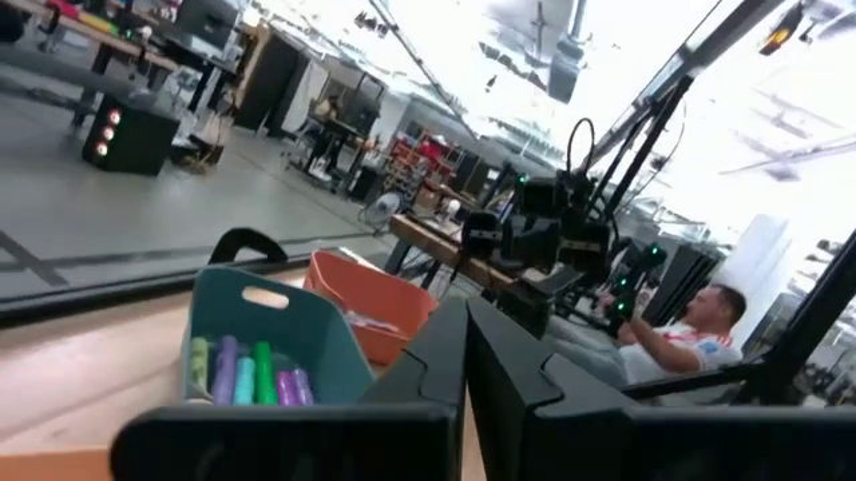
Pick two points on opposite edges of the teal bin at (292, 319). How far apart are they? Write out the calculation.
Actual span ≈ 15.6 cm
Edges: (187, 332), (355, 338)
Apparent span = √((355 - 187)² + (338 - 332)²) = 168 px
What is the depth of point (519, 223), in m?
0.563
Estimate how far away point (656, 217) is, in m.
4.497
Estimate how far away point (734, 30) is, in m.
2.464
